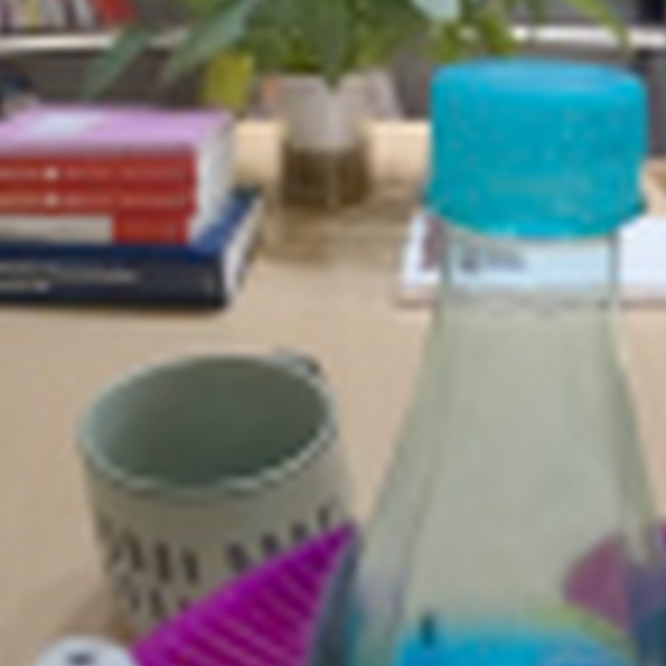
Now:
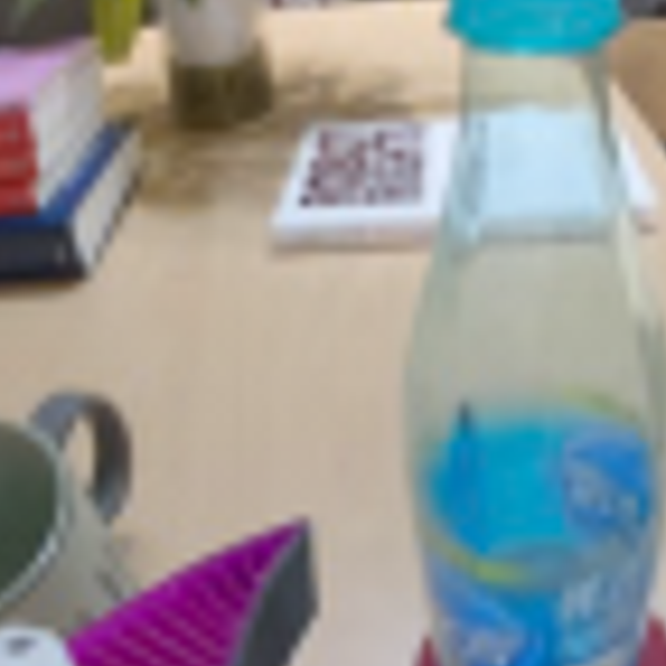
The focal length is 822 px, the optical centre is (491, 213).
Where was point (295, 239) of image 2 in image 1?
[418, 292]
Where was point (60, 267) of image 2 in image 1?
[207, 295]
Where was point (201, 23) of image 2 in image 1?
[315, 113]
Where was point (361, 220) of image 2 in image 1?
hidden
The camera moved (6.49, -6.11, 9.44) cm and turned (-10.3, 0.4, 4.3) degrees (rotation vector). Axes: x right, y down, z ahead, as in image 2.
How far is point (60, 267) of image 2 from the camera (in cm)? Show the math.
Match in image 1: (207, 295)
Lens distortion: too large to triangulate
Depth ≈ 47.1 cm
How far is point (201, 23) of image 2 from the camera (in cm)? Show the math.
Match in image 1: (315, 113)
Lens distortion: too large to triangulate
Depth ≈ 66.1 cm
